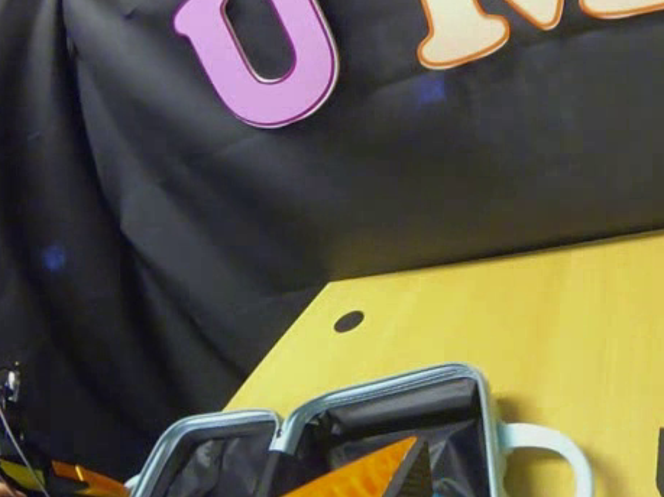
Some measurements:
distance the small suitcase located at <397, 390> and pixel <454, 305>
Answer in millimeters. 234 mm.
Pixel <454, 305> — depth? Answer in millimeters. 640 mm.
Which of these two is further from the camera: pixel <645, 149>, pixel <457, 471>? Pixel <645, 149>.
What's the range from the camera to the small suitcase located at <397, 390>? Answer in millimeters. 448 mm.
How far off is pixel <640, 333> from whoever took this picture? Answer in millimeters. 406 mm.
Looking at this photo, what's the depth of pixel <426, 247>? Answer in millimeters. 721 mm.
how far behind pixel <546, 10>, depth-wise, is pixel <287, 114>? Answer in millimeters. 234 mm.
